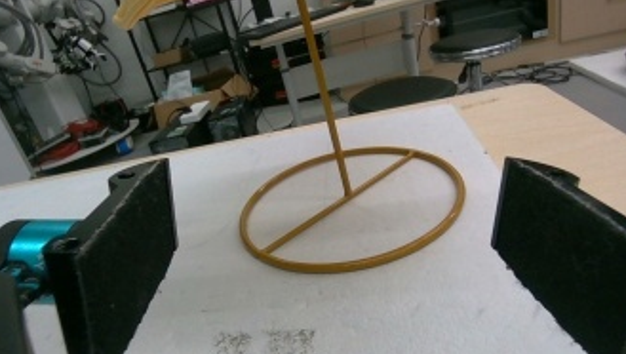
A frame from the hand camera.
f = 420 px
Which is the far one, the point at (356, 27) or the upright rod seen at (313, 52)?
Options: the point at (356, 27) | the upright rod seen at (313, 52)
the point at (356, 27)

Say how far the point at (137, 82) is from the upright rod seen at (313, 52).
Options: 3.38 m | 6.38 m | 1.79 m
3.38 m

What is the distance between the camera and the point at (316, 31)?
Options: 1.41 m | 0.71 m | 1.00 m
1.41 m

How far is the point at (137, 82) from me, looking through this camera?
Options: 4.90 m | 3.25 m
3.25 m

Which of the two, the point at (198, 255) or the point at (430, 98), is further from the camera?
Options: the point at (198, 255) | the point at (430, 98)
the point at (430, 98)

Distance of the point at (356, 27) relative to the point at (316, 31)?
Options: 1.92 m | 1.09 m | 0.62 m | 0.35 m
1.09 m

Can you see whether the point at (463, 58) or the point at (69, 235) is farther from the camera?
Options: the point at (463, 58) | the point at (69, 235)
the point at (463, 58)

